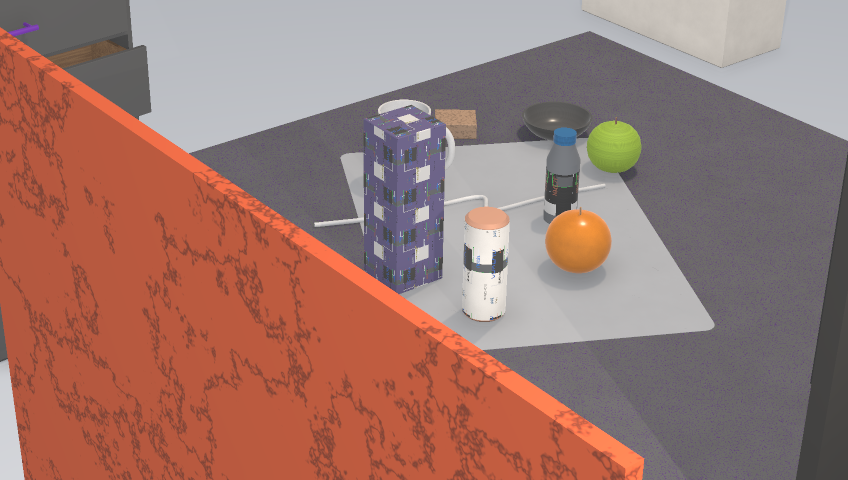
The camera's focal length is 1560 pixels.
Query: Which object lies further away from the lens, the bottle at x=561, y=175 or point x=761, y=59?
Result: point x=761, y=59
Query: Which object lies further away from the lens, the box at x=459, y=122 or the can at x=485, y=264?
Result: the box
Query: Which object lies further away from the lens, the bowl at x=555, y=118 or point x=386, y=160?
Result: the bowl at x=555, y=118
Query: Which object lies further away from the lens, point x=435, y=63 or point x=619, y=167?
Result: point x=435, y=63
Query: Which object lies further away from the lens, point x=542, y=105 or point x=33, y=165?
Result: point x=542, y=105
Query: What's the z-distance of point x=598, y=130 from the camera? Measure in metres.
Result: ~2.21 metres
